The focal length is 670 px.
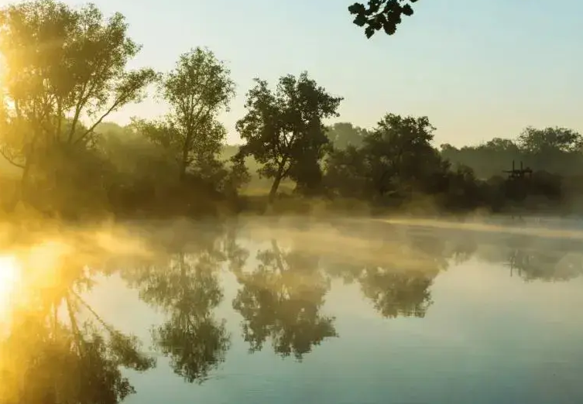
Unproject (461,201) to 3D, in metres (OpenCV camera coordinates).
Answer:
(18.82, -0.03, 75.57)

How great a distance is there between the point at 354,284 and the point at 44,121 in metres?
36.2

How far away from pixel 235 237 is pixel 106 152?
24447 mm

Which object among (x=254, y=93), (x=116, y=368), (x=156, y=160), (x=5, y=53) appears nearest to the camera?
(x=116, y=368)

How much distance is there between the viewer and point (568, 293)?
2017 cm

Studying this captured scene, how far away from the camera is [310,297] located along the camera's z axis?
18712 mm

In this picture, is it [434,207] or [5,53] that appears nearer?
[5,53]

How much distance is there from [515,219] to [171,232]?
40.1m

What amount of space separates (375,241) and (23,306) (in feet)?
82.9

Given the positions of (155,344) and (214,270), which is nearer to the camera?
(155,344)

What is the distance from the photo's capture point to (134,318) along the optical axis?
15.1 meters

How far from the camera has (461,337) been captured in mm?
13736

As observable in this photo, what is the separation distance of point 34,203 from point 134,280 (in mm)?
30267

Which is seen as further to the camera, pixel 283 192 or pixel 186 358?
pixel 283 192

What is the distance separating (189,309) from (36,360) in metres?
5.54

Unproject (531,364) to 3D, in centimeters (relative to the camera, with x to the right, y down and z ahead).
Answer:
(418, 283, 1186)

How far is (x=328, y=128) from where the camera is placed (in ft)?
230

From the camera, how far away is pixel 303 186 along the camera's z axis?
68.6m

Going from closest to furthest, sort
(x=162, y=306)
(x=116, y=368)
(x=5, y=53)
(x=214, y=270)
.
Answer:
(x=116, y=368)
(x=162, y=306)
(x=214, y=270)
(x=5, y=53)

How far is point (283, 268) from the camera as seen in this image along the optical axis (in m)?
25.5

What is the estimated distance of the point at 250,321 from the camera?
15.1m

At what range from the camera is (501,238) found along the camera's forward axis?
42523 millimetres

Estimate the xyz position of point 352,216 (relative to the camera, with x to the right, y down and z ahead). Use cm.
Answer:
(606, 143, 6709)
